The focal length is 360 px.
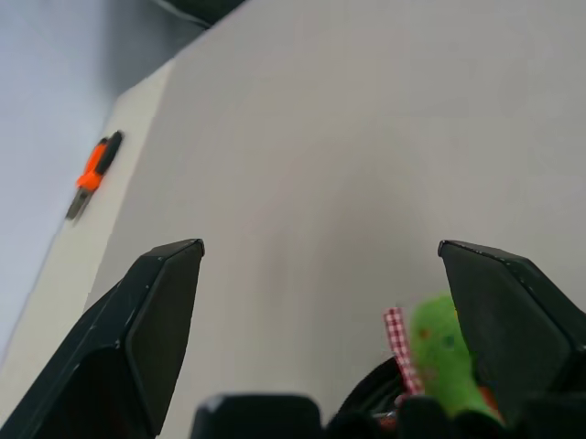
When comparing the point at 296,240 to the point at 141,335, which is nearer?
the point at 141,335

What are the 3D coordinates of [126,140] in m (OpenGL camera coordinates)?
(-0.267, 0.135, -0.590)

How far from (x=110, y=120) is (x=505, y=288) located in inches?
30.49

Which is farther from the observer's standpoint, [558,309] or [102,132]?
[102,132]

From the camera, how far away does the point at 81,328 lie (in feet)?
0.199

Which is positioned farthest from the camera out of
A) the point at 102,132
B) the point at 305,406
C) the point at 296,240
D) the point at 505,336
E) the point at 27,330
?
the point at 102,132

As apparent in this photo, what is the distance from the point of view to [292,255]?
0.791 feet

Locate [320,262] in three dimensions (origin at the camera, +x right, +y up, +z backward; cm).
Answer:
(1.9, -2.5, -22.4)

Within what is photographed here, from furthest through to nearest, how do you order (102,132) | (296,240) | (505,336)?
(102,132), (296,240), (505,336)

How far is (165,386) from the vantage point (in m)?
0.070

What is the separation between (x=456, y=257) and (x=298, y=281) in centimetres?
14.2

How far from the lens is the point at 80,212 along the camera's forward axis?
0.573m

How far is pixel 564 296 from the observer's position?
6.5 cm

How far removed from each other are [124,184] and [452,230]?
462 mm

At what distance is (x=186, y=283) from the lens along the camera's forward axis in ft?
0.282

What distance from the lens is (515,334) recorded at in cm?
6.9

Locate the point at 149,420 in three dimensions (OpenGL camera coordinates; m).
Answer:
(-0.025, -0.036, -0.064)

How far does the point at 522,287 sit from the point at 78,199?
62.7 centimetres

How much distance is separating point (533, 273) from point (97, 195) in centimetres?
60.9

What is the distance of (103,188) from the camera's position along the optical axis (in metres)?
0.559

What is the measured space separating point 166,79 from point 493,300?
2.089 feet

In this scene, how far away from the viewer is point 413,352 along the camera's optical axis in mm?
144

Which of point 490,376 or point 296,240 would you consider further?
point 296,240
